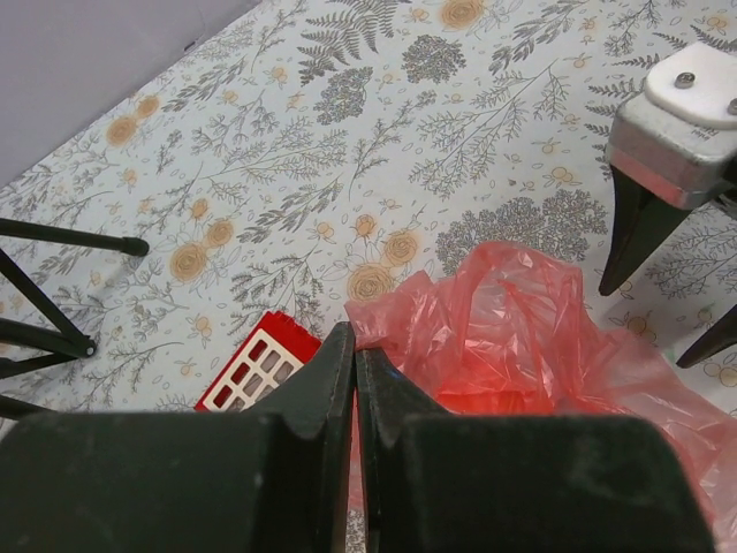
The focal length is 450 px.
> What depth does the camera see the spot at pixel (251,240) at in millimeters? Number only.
420
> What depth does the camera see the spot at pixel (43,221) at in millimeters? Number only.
500
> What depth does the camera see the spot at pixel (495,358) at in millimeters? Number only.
258
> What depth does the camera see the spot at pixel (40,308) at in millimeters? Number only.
362
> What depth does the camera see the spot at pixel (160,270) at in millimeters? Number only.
438
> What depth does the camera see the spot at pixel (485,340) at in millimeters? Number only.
259
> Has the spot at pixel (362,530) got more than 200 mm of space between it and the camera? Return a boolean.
True
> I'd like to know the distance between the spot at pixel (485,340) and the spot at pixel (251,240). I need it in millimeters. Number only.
247
